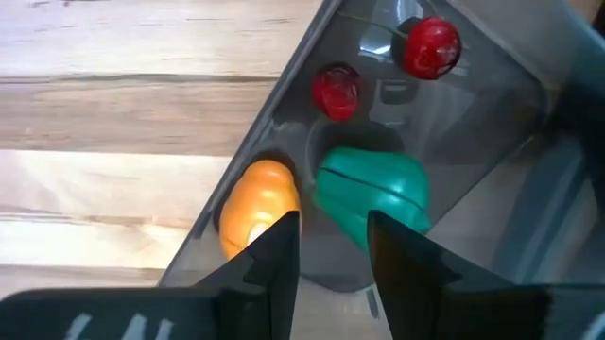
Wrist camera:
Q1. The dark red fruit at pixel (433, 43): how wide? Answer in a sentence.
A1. Measured across, the dark red fruit at pixel (433, 43) comes to 22 millimeters.

